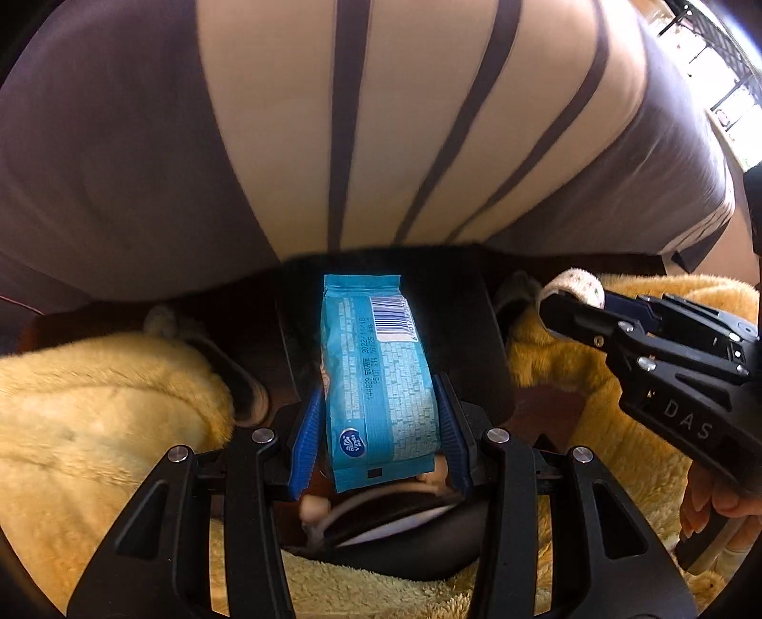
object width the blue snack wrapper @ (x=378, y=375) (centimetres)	3.9
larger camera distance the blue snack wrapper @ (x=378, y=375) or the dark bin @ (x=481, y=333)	dark bin
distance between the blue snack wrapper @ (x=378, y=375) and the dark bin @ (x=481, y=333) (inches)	7.7
